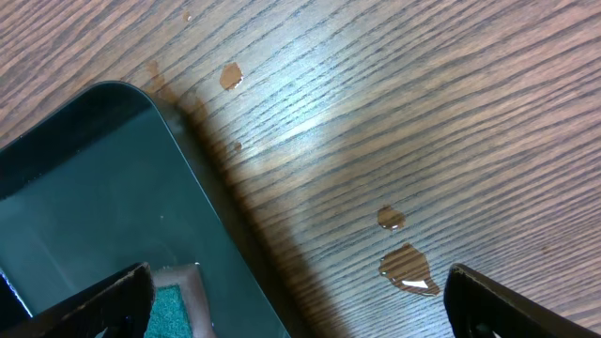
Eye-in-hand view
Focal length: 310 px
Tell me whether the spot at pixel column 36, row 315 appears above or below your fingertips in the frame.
below
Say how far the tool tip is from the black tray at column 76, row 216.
17.3 cm
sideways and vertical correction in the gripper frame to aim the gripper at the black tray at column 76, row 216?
left 14.3 cm and down 3.8 cm
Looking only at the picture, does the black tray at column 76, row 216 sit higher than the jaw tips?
yes
